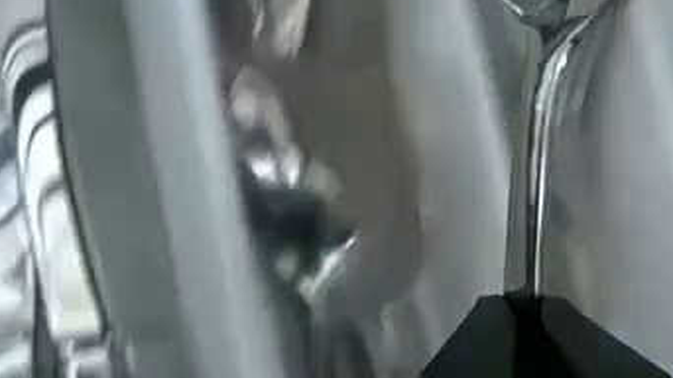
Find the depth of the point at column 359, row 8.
roughly 15.5 centimetres
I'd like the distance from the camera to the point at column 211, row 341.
roughly 14.2 centimetres
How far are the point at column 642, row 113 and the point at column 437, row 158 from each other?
roughly 7.1 centimetres
